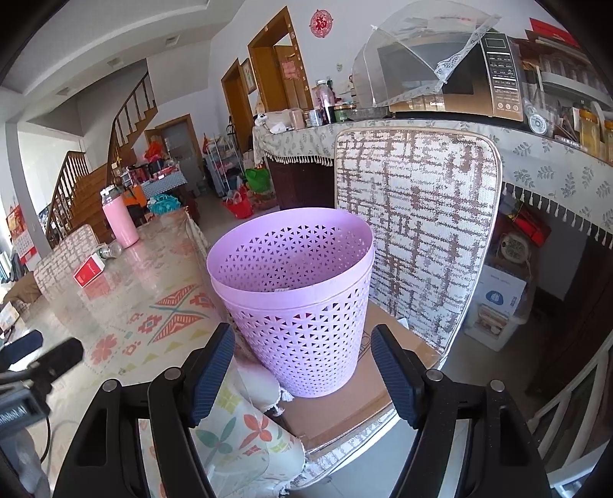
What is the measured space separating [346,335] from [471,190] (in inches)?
12.05

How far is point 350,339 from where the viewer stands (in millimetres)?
287

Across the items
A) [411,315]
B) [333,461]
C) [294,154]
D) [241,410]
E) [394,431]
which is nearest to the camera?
[241,410]

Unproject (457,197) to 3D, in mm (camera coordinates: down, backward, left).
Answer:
(-113, -326, -265)

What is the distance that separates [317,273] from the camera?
0.423 metres

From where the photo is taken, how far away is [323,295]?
0.210 metres

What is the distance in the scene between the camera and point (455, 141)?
300 millimetres

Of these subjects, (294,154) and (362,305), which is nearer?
(362,305)

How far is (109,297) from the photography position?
0.324 m

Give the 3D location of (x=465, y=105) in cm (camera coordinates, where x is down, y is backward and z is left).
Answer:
(-47.1, -44.7, -48.2)

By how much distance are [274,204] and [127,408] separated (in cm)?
294.1

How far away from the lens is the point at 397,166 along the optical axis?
411mm

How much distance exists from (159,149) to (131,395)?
142.71 inches

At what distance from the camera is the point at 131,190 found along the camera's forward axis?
7.406 ft

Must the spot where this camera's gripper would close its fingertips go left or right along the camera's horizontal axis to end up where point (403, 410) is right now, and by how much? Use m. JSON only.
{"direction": "right", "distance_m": 0.035}

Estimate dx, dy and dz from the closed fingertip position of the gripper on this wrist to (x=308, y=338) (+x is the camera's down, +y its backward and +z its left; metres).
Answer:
(0.042, -0.113, -0.006)

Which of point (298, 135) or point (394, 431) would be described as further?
point (298, 135)

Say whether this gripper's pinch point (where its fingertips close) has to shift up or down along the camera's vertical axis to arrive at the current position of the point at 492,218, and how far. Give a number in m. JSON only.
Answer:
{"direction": "up", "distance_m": 0.113}

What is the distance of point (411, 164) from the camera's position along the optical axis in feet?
1.255

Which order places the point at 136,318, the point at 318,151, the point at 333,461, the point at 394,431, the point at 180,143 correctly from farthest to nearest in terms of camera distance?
the point at 180,143
the point at 318,151
the point at 394,431
the point at 333,461
the point at 136,318

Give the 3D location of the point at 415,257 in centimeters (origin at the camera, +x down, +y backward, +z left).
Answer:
(-1.4, -44.6, -23.4)

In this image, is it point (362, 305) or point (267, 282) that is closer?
point (362, 305)

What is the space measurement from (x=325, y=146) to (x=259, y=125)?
0.856m

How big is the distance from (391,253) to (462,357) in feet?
2.326

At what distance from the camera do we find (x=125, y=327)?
241 mm

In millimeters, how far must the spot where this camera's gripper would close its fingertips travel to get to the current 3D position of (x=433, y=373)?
75

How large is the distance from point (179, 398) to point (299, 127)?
4.803ft
